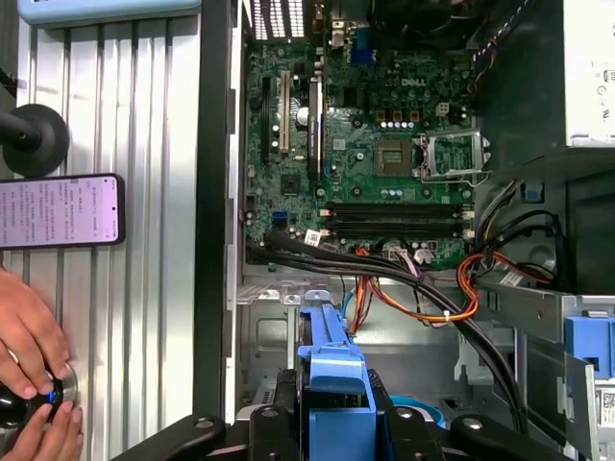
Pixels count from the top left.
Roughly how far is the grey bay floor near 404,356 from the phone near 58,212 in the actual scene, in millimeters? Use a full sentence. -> A straight line from the grey bay floor near 404,356 to the phone near 58,212 would be 416 millimeters long.
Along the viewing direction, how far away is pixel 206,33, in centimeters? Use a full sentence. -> Pixel 206,33 lies at roughly 25.9 centimeters from the camera.
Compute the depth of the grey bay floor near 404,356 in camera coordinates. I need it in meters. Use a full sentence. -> The distance from the camera to the grey bay floor near 404,356 is 0.419 meters.
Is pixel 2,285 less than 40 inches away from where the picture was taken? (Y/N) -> Y.
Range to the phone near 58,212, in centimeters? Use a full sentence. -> The camera sees the phone near 58,212 at a depth of 41.8 centimeters.
